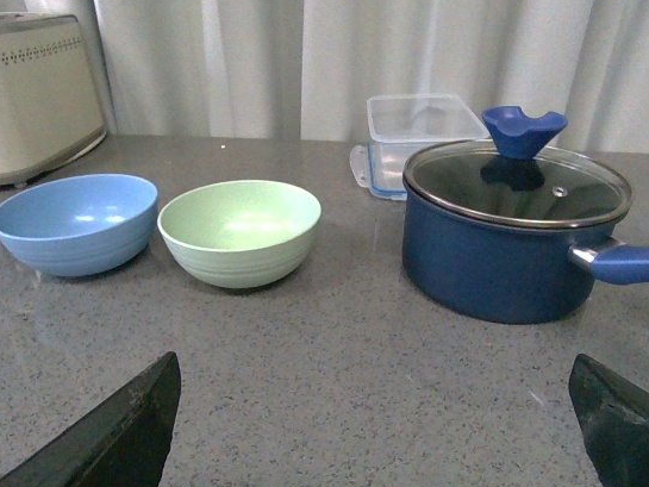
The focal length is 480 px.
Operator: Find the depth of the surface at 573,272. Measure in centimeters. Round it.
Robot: 32cm.
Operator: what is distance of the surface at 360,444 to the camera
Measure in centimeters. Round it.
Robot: It's roughly 25cm from the lens.
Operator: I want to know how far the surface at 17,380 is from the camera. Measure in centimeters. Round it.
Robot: Somewhere near 30cm.
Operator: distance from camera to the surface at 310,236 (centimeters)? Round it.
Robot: That's 37cm.
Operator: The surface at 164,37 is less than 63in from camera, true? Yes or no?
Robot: Yes
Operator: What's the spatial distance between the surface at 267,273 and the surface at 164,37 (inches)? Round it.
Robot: It's about 20in.
